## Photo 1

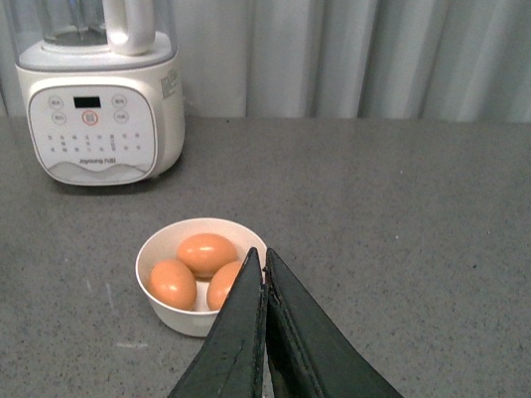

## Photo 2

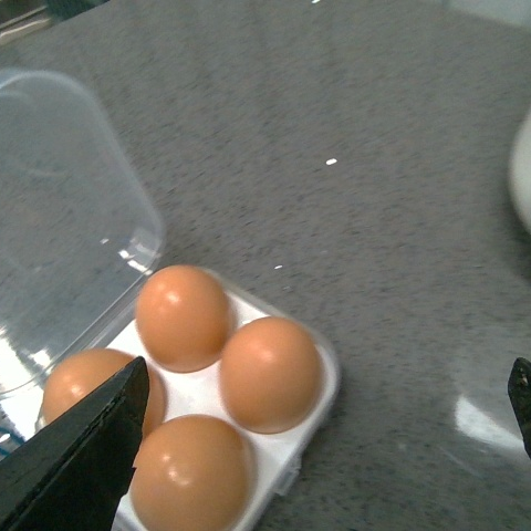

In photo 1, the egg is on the left.
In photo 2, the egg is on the left.
